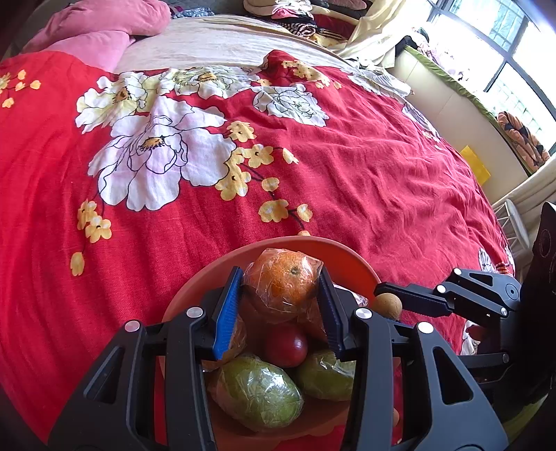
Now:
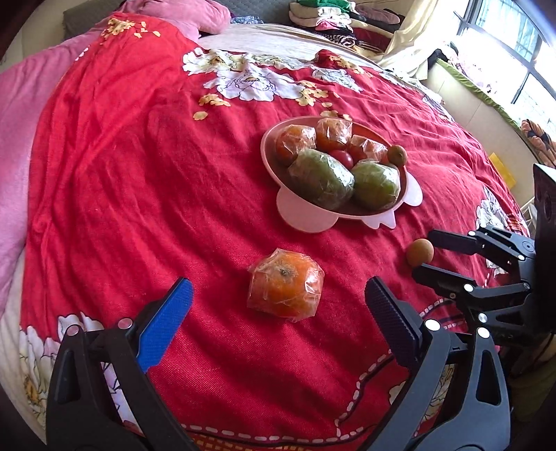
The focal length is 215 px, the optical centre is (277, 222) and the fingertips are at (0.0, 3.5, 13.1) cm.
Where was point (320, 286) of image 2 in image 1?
out of view
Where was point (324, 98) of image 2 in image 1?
[266, 168]
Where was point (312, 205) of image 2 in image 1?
[247, 438]
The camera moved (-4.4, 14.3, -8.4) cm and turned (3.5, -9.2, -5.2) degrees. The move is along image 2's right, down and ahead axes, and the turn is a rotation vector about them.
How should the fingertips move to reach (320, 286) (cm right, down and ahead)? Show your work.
In image 1: out of view, so can't triangulate
Depth by eye ≈ 11.8 cm
Right of the camera ≈ 2.5 cm
Down from the camera ≈ 3.7 cm
From the fingertips = (right, down, depth) - fingertips = (2.5, 3.7, 11.8) - (0.0, 3.5, 13.1) = (2.5, 0.2, -1.3) cm
Between the fingers? maybe
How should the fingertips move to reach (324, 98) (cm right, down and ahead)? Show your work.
In image 1: (266, 168)
Lens distortion: too large to triangulate
Depth by eye ≈ 26.7 cm
Right of the camera ≈ 6.7 cm
Down from the camera ≈ -17.8 cm
From the fingertips = (right, down, depth) - fingertips = (6.7, -17.8, 26.7) - (0.0, 3.5, 13.1) = (6.7, -21.3, 13.6) cm
Between the fingers? no
